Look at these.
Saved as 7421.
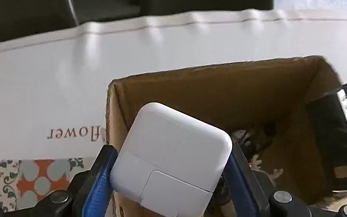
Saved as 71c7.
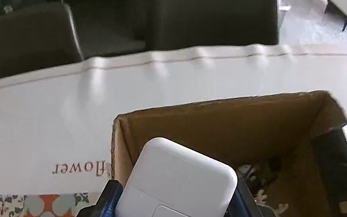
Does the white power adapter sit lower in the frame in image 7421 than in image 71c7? no
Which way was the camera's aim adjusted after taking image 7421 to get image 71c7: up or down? up
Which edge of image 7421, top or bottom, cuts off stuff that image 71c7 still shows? top
